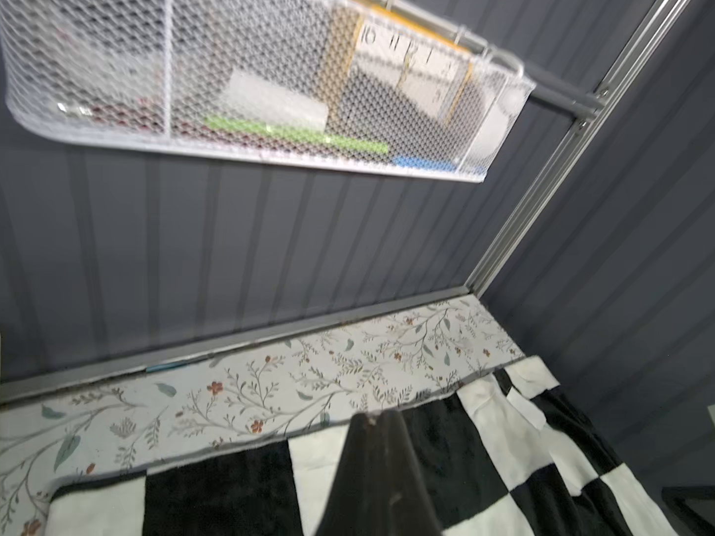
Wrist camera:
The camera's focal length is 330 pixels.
To line the gripper up with the basket at (176,48), it should move 11cm left and 9cm up.
